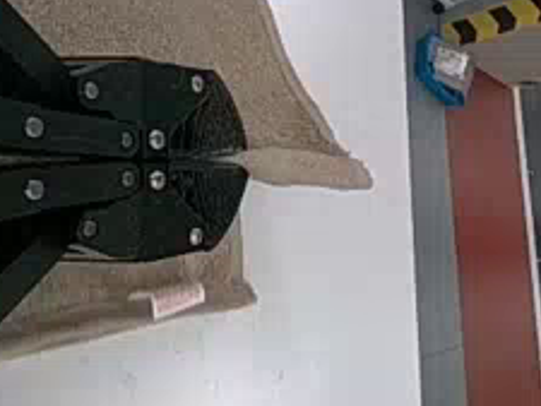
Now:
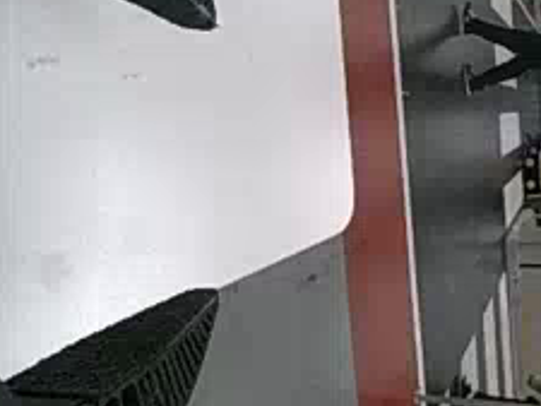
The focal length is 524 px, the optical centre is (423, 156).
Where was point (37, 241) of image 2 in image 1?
out of view
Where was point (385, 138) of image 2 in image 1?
[519, 309]
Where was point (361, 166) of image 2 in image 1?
[492, 343]
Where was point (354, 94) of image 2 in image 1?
[484, 265]
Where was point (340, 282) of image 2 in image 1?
out of view
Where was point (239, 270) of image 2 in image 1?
out of view
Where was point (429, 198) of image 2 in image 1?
out of view
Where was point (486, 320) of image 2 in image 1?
out of view
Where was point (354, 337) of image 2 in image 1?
out of view
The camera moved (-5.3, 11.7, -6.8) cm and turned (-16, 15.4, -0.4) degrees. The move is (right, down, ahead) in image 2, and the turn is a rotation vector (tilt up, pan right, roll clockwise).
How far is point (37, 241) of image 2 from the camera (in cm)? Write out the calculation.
Same point in image 1: out of view, so can't triangulate
Estimated depth ≈ 23.8 cm
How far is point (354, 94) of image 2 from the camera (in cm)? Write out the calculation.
Same point in image 1: (484, 265)
Lens distortion: small
With the camera's turn undone = (484, 265) rotated by (16, -15.4, 0.4) degrees = (341, 116)
Disparity in y = 116 - 94 = 22 px
Pixels from centre = 116 - 156 = -40 px
Depth = (focal length · move down - pixels from centre · move ahead) / disparity = (524 · 11.7 - (-40) · (-6.8)) / 22 = (6130.8 - 272) / 22 = 5858.8 / 22 = 266.3 cm
